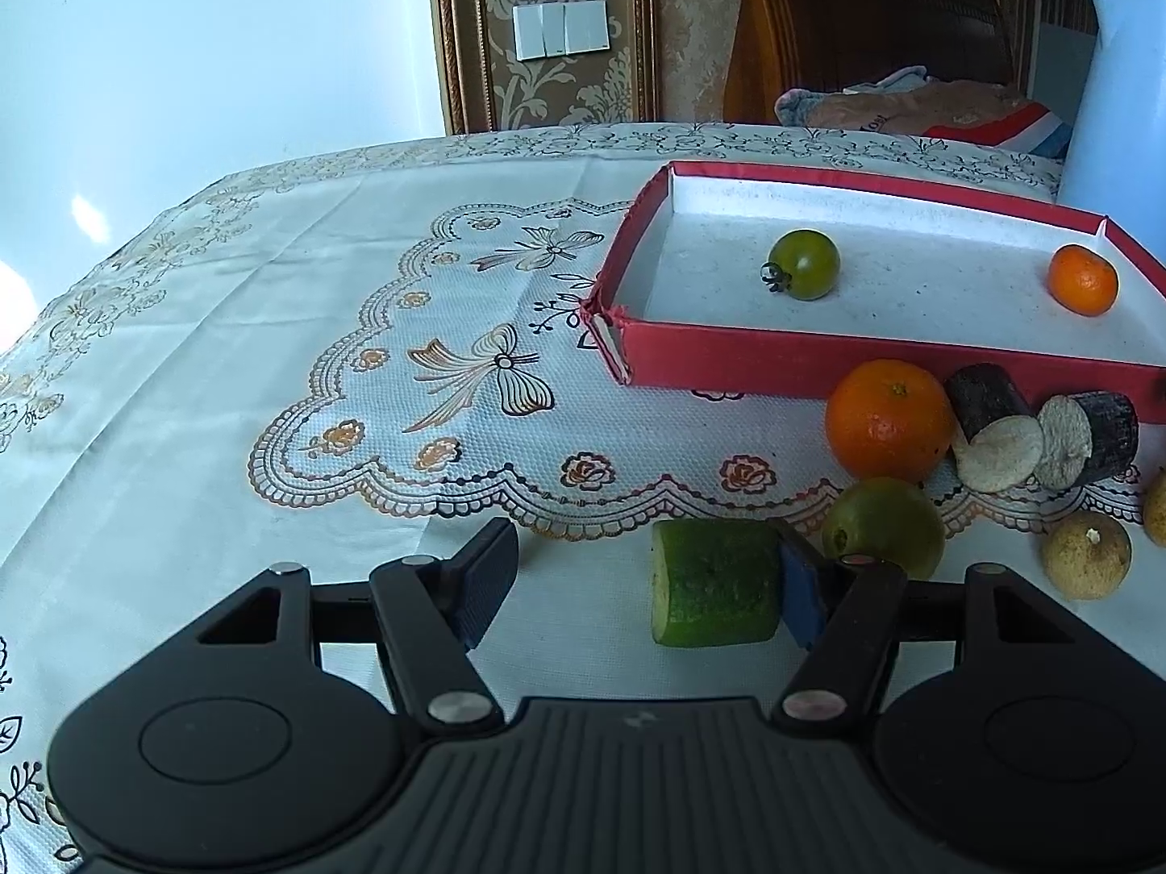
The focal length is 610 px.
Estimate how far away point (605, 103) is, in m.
0.968
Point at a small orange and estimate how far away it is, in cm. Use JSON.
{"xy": [889, 418], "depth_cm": 17.5}
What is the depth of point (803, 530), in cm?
17.6
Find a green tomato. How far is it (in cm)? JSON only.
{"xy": [804, 261], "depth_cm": 26.7}
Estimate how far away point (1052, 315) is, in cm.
27.0
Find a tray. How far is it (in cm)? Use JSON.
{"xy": [943, 264], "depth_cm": 31.6}
